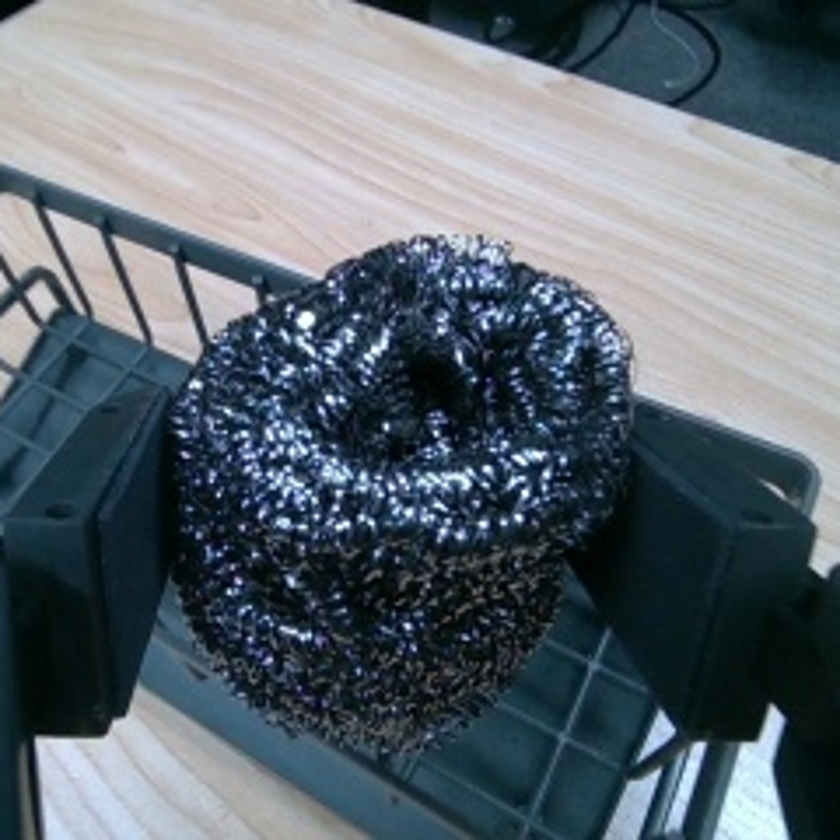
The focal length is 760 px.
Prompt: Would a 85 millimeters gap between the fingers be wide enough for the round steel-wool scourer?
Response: Yes

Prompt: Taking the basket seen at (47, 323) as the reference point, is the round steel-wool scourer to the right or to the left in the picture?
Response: Right

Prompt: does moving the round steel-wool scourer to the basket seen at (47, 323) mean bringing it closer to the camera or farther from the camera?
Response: Farther

